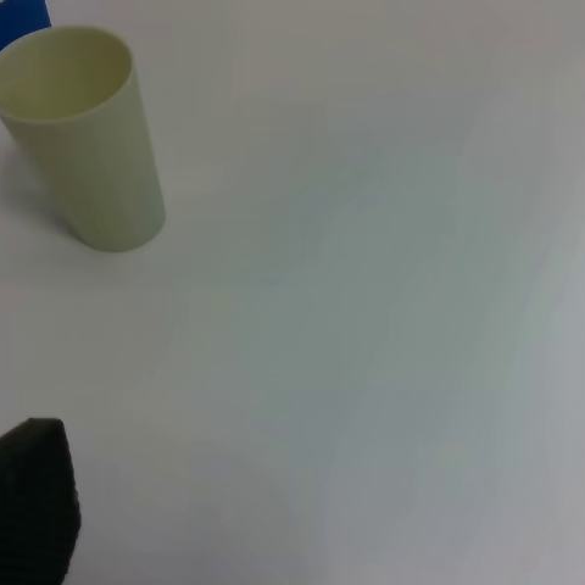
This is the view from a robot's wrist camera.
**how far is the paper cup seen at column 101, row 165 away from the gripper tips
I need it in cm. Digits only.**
31.8

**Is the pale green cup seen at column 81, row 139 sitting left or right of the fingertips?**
left

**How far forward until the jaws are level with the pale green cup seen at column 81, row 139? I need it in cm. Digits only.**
26.9

